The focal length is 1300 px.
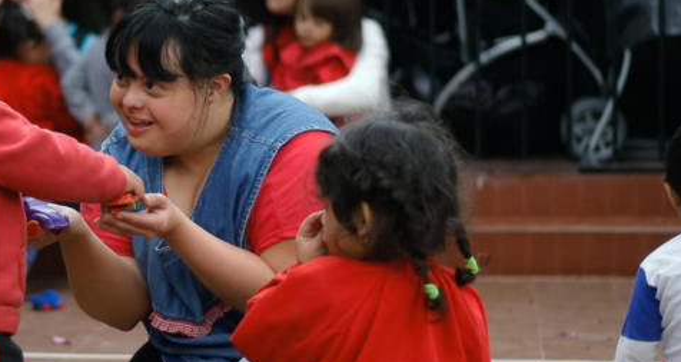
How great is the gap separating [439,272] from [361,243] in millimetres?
175

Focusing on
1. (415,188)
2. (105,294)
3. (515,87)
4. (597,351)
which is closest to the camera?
(415,188)

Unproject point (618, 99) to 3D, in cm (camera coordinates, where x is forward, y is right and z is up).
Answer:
(678, 144, 42)

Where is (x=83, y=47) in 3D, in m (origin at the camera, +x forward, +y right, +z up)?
(6.28, -1.24, 0.64)

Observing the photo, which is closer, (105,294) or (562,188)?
(105,294)

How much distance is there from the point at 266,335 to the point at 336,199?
0.29m

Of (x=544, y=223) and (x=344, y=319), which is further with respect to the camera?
(x=544, y=223)

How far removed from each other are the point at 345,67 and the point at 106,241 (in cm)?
282

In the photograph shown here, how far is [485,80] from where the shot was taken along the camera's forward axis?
7.30m

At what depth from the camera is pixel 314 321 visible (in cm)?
246

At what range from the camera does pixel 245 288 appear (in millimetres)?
2828

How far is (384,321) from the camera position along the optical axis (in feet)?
8.03

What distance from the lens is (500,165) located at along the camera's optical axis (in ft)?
22.8

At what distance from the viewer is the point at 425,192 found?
2.44m

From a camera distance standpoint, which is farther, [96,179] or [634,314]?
[634,314]

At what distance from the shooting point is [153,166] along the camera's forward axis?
10.2 ft

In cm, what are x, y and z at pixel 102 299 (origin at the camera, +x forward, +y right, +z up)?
(299, -55, -27)

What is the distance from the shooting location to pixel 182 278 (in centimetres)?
300

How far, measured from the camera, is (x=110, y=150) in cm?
318

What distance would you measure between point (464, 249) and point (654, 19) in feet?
14.1

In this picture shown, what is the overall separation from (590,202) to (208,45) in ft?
12.9

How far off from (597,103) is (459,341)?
184 inches

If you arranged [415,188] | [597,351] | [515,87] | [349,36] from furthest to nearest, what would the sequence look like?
[515,87] > [349,36] > [597,351] > [415,188]
